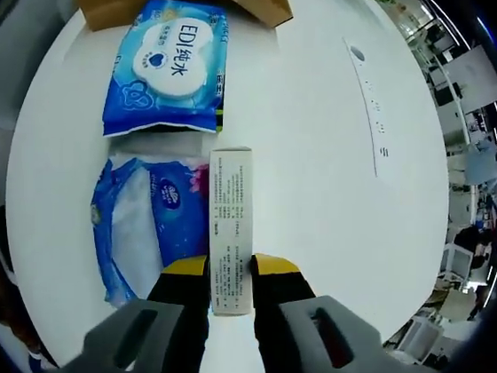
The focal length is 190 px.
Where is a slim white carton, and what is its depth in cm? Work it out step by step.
Position in the image: (232, 230)
Endpoints: (209, 232), (252, 232)
Apparent size = 252 - 209 = 43 px
Actual size ≈ 2.8 cm
Distance from the camera = focal length × actual size / apparent size = 190 × 2.8 / 43 = 12.4 cm
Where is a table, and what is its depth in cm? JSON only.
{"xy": [319, 159], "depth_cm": 20.4}
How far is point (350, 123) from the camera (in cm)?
22.3
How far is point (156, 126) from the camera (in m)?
0.138
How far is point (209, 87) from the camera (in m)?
0.153
